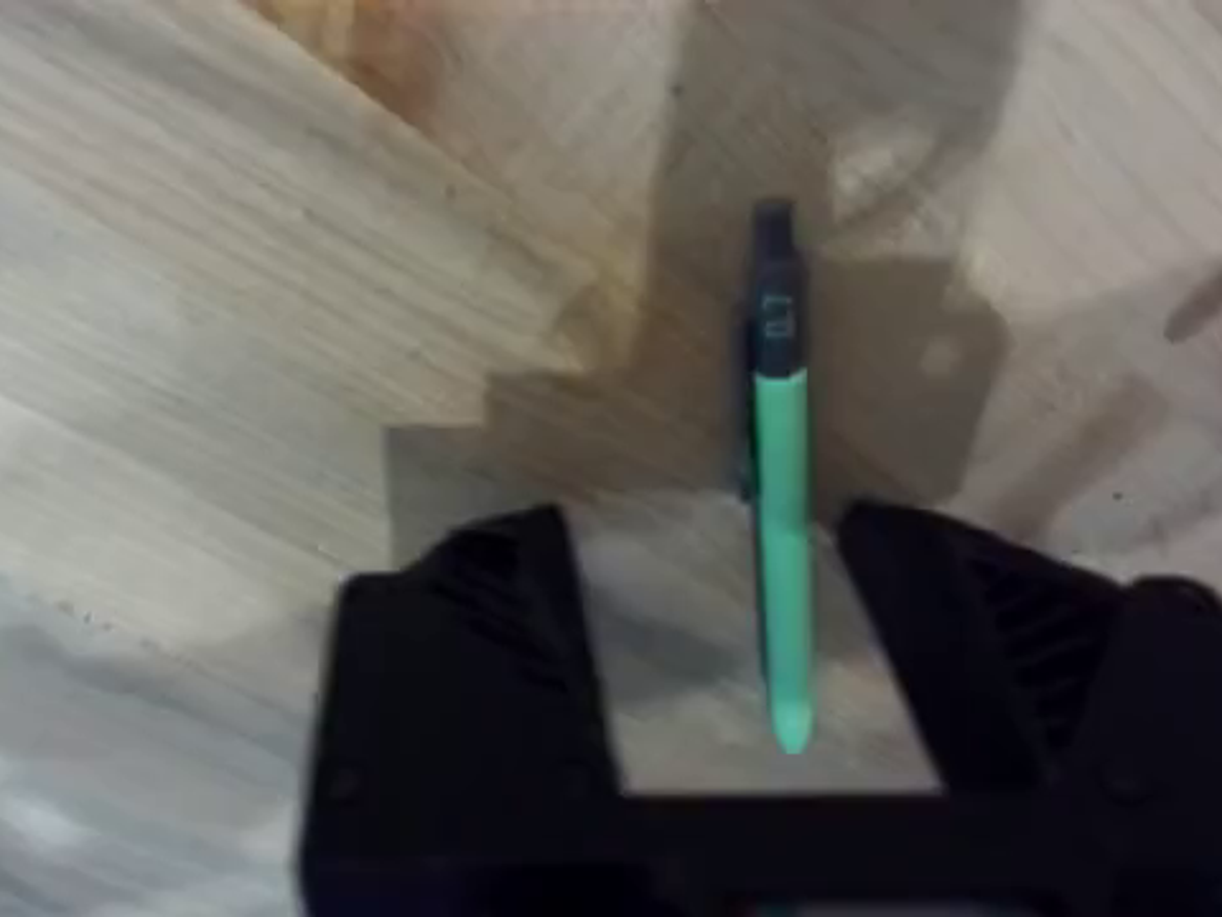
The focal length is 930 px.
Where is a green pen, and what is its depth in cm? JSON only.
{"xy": [780, 523], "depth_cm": 19.7}
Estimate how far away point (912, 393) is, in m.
0.19
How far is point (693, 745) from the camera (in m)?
0.25
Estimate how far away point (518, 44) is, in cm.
15.4
